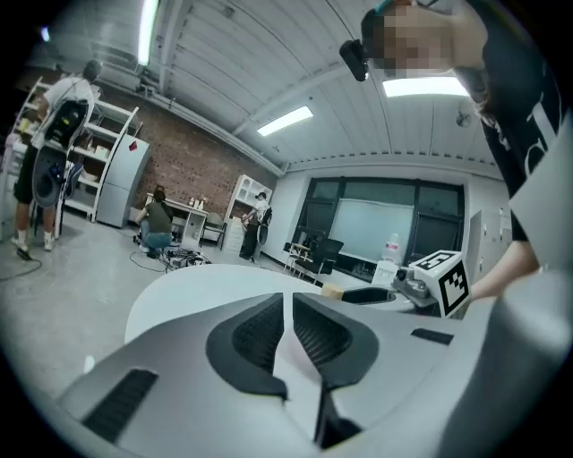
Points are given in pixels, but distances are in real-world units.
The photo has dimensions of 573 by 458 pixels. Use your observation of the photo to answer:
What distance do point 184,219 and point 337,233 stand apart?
11.240 feet

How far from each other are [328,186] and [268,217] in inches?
72.34

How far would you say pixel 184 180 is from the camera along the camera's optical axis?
8.084 ft

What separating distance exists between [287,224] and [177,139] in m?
3.30

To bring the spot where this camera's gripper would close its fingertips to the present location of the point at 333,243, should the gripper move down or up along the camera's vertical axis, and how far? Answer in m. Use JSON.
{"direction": "down", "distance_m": 0.213}

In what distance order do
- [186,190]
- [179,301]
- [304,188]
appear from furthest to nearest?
[304,188], [186,190], [179,301]

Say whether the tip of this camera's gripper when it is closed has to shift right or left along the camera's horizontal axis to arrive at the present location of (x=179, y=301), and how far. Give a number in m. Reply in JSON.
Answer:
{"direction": "left", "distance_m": 0.205}

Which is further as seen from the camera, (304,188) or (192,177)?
(304,188)

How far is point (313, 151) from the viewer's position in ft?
9.73

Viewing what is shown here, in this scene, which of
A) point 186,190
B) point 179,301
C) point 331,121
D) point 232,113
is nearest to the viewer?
point 179,301

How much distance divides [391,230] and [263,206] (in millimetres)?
2624

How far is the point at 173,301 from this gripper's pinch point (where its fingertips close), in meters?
0.24

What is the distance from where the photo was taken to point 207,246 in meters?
2.76

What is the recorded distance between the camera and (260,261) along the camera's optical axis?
3.06 m

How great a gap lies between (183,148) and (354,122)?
338.8cm

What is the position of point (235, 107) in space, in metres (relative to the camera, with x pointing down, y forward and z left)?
(-2.409, 2.054, 1.048)

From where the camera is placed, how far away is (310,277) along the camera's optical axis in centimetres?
281.8

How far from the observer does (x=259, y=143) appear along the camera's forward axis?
3.23 m

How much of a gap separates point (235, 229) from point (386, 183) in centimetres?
349.4

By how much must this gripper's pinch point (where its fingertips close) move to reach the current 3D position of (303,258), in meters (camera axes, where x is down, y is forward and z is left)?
(0.530, 2.513, -0.293)

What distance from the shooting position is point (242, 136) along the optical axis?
3045 mm

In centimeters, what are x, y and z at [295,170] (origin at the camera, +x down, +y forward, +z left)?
(-167.9, 370.5, -23.2)

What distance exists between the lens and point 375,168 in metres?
2.37

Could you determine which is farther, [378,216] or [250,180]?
[250,180]

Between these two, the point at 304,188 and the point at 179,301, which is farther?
the point at 304,188

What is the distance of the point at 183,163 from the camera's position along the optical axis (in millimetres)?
2339

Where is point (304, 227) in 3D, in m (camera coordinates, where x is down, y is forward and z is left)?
(-0.026, 3.581, -0.455)
